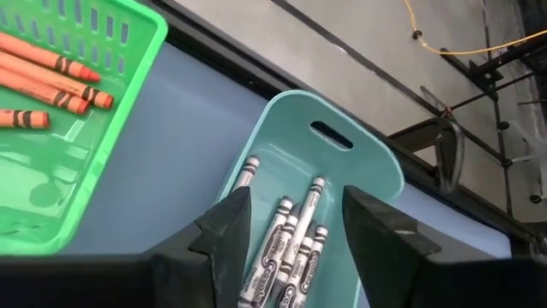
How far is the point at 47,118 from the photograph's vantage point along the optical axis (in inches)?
5.56

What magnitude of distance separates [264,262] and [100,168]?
4.28 inches

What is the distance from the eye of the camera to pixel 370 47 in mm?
1716

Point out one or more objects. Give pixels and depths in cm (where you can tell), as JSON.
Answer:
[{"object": "green tray", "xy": [103, 128]}, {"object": "teal tray", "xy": [375, 162], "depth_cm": 18.2}]

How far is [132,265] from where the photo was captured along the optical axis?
0.115 feet

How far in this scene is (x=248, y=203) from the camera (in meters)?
0.090

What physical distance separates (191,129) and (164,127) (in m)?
0.017

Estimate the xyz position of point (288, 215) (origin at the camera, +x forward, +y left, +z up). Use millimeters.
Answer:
(189, -11, -42)

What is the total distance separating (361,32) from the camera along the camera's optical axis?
67.68 inches

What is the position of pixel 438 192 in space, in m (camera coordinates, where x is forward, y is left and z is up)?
(0.265, -0.159, -0.037)

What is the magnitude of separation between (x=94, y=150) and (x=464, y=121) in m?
2.380

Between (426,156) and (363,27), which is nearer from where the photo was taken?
(426,156)

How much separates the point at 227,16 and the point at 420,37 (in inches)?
60.02

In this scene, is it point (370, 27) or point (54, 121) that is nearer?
point (54, 121)

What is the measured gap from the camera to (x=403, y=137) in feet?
1.036

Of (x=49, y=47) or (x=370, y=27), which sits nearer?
(x=49, y=47)

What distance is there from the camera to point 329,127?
0.592 feet

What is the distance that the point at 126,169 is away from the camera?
159 millimetres
